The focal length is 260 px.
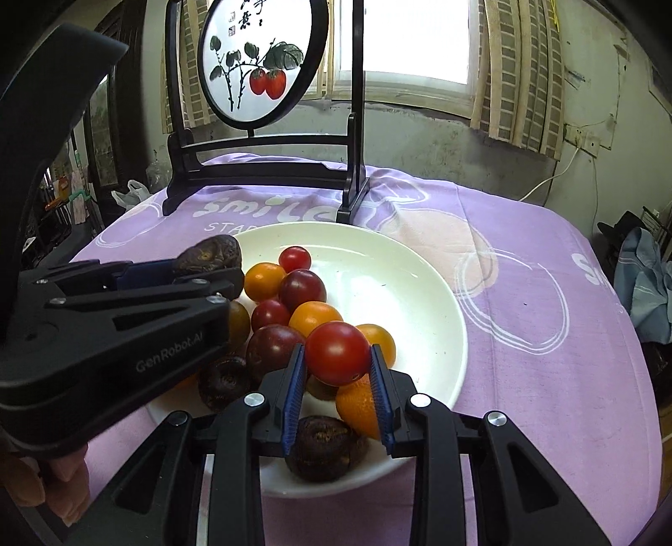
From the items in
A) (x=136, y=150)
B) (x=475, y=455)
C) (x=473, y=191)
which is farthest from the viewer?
(x=136, y=150)

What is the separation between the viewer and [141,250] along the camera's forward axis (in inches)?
11.72

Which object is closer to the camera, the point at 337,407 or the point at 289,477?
the point at 289,477

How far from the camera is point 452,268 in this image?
0.846 feet

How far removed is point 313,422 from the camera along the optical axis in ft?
0.413

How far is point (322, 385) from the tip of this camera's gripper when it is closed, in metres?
0.037

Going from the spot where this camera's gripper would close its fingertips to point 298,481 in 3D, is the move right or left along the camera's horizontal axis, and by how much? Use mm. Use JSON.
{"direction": "left", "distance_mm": 21}

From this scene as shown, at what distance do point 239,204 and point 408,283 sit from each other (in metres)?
0.298

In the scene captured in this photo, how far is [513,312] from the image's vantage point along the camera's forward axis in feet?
0.693

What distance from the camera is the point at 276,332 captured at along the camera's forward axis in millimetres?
144

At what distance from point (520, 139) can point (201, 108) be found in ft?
3.911

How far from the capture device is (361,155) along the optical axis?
329 mm

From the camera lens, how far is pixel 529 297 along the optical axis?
22.3cm

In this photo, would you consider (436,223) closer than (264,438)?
No

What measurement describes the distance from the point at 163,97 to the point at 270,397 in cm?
131.5

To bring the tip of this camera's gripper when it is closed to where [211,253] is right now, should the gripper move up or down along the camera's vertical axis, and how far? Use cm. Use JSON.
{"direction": "up", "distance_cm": 5.6}

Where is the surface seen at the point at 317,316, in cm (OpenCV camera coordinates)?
(-1.3, 2.0, 17.0)

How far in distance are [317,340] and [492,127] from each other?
76.9cm

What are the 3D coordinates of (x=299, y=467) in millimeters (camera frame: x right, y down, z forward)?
(-19, 90, 105)

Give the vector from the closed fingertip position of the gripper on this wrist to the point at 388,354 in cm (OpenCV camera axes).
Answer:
(3.0, 0.6, 2.5)

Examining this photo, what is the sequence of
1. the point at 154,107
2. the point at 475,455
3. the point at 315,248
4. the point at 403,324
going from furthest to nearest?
the point at 154,107, the point at 315,248, the point at 403,324, the point at 475,455

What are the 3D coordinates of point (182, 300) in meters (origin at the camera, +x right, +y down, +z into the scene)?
(-0.054, 0.005, 0.079)

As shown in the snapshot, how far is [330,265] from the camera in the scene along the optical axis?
0.260 metres

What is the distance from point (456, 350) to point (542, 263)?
224 millimetres

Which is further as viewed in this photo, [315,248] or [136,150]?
[136,150]

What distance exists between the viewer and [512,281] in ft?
0.790

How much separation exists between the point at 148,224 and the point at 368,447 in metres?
0.472
